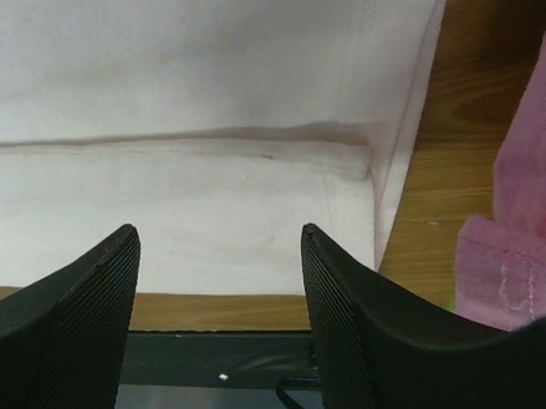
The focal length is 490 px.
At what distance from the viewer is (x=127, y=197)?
0.208 meters

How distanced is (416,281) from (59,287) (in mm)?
204

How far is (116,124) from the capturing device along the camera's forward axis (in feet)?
0.568

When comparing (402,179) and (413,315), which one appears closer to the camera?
(413,315)

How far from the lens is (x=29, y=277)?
27.7 centimetres

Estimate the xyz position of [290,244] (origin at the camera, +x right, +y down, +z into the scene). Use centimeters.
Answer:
(0.8, 1.8, 22.6)

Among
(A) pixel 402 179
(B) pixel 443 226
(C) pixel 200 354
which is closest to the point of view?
(A) pixel 402 179

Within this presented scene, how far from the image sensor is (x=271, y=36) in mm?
138

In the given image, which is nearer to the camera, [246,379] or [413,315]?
[413,315]

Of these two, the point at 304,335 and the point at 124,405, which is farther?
the point at 124,405

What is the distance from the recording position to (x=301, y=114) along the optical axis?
164 millimetres

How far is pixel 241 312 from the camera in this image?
0.316 m

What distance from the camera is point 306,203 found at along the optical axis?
0.199 metres

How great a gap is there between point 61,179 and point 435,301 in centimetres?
20.5

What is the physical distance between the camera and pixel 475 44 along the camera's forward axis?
0.138m

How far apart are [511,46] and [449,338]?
10.2 cm

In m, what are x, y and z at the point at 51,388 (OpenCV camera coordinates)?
(-0.037, 0.031, 0.081)

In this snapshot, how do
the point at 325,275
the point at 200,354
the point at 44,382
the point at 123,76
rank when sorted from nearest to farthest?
the point at 44,382
the point at 325,275
the point at 123,76
the point at 200,354

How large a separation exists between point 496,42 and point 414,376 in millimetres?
113

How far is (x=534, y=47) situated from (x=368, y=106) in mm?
48

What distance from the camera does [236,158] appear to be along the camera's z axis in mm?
182

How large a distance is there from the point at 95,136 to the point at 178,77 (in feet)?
0.158

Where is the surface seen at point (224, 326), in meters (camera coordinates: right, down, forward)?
(-0.034, 0.083, 0.339)
